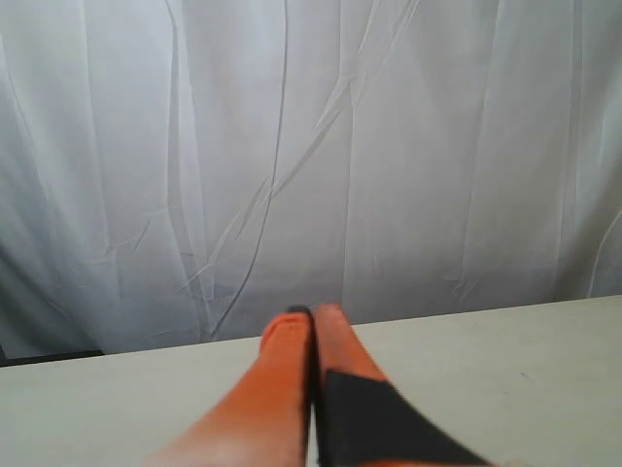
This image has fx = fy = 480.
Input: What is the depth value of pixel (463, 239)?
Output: About 93.3 cm from the camera.
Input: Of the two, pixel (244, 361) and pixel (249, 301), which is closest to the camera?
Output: Pixel (244, 361), I think.
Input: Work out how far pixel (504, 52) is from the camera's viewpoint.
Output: About 79.7 cm from the camera.
